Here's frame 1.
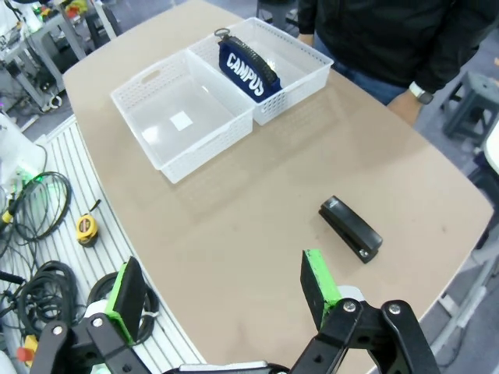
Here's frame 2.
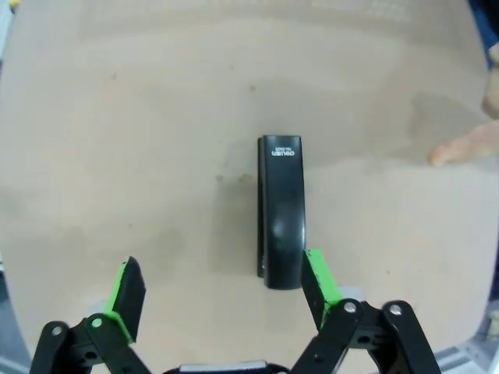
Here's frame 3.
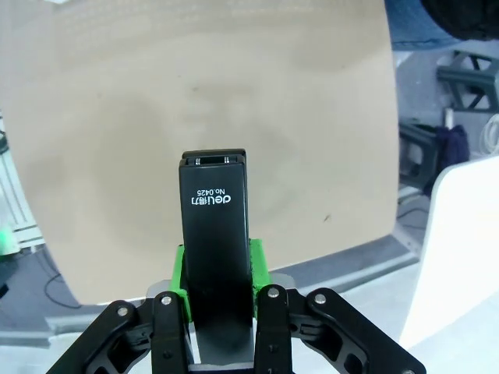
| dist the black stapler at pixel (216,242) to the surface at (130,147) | 28 centimetres |
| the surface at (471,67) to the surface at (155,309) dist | 216 centimetres |
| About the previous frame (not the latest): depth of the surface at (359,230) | 24 centimetres |
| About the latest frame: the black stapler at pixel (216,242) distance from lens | 12 centimetres |
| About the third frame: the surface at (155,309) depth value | 10 centimetres |
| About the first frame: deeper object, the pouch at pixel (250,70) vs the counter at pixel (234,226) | the pouch |
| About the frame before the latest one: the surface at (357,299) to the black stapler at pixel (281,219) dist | 9 centimetres |
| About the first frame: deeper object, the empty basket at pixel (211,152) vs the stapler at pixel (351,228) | the empty basket |
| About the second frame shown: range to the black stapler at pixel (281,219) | 19 centimetres |
